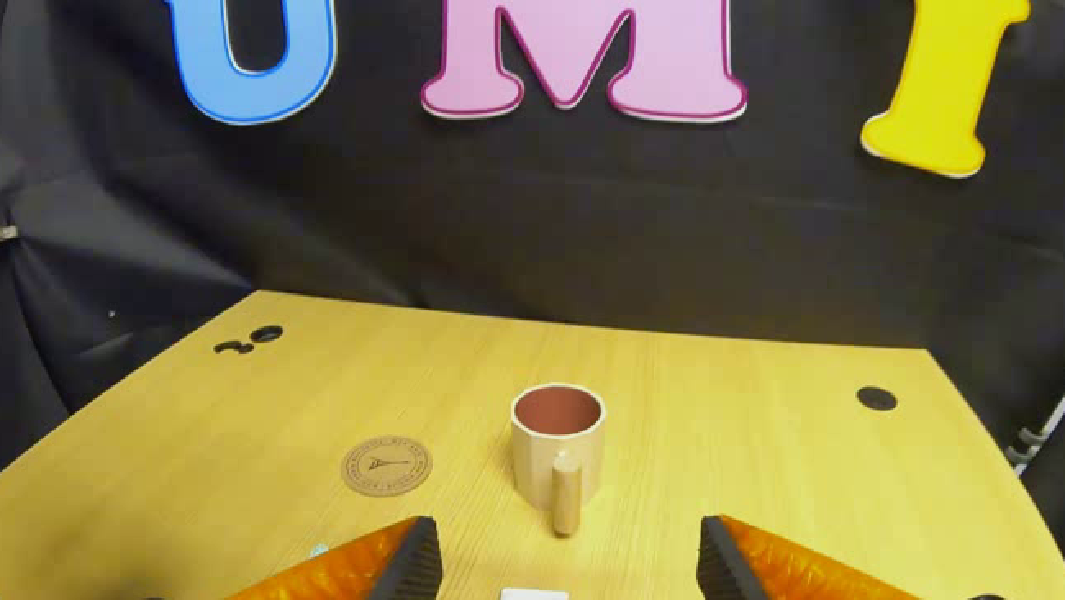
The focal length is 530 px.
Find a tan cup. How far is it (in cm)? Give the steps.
Position in the image: (561, 412)
Opposite edges: (512, 459), (602, 459)
Size in the image = 602 - 512 = 90 px
Actual size ~ 7.0 cm
Distance = focal length * actual size / size in the image = 530 * 7.0 / 90 = 41.2 cm
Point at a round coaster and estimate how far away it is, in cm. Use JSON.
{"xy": [387, 466], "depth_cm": 46.0}
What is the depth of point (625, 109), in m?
0.54
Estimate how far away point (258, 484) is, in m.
0.41
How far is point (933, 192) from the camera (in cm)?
51.7
